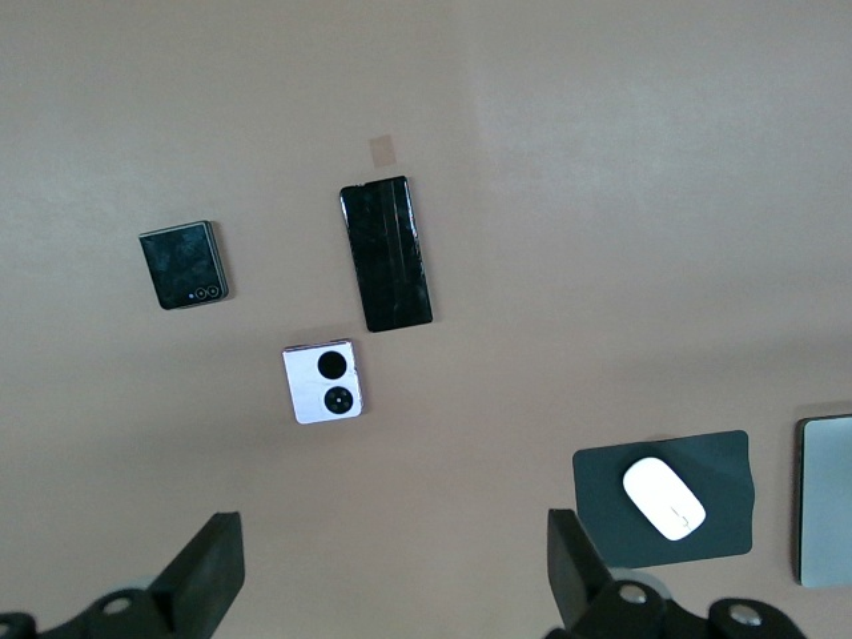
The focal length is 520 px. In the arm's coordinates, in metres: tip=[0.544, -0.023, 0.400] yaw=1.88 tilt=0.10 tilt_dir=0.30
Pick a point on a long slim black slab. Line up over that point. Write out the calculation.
Long slim black slab: pixel (388, 256)
Spot straight below the gripper: (421, 314)
Gap right in the image ≈ -0.033 m
Gap up in the image ≈ 0.063 m
Image right, in the arm's axes = (cos(yaw), sin(yaw)) = (cos(1.88), sin(1.88)) = (-0.304, 0.953)
Image up, in the arm's axes = (-sin(yaw), cos(yaw)) = (-0.953, -0.304)
Move = gap right * image right + gap up * image up = -0.033 * (-0.304, 0.953) + 0.063 * (-0.953, -0.304) = (-0.050, -0.051) m
New position = tip + move = (0.544, -0.023) + (-0.050, -0.051) = (0.494, -0.074) m
Distance to move = sqrt((-0.050)^2 + (-0.051)^2) = 0.071 m
Lined up already (within 0.02 m)? 0.071 >= 0.02, so no
